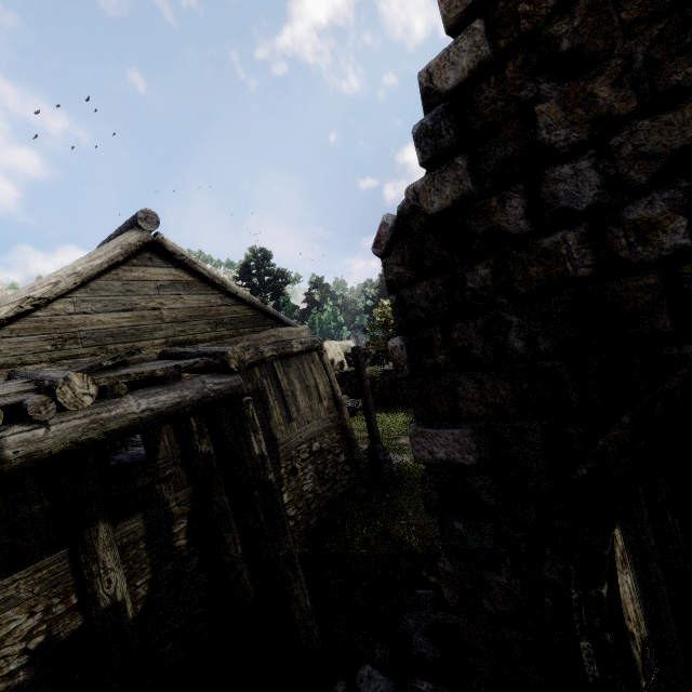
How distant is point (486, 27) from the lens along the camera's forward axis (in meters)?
2.45

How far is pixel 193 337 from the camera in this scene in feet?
26.0

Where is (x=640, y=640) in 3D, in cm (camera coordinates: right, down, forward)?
(211, 211, 248)

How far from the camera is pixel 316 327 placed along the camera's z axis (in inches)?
2010

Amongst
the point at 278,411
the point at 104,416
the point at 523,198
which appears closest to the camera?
the point at 523,198

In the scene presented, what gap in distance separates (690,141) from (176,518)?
8313 millimetres

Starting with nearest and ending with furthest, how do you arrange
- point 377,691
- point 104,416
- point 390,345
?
point 390,345
point 104,416
point 377,691

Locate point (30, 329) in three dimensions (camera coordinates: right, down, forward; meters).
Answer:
(-5.18, -0.28, 5.69)

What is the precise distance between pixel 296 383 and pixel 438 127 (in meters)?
8.00

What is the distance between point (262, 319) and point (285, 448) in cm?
352

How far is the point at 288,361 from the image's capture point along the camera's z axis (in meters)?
9.90

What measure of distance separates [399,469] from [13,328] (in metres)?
11.3

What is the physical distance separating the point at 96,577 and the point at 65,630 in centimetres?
76

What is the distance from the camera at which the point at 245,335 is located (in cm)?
895

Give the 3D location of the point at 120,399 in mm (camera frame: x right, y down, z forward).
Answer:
(-2978, 707, 4570)

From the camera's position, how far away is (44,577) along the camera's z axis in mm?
5086

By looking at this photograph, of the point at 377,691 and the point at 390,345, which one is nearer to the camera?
the point at 390,345

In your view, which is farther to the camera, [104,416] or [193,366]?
[193,366]

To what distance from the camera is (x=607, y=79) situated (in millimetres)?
2006

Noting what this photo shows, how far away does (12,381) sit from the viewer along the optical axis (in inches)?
186

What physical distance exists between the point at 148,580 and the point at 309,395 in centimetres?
544

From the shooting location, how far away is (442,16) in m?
2.63

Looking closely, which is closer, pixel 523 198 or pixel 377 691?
pixel 523 198
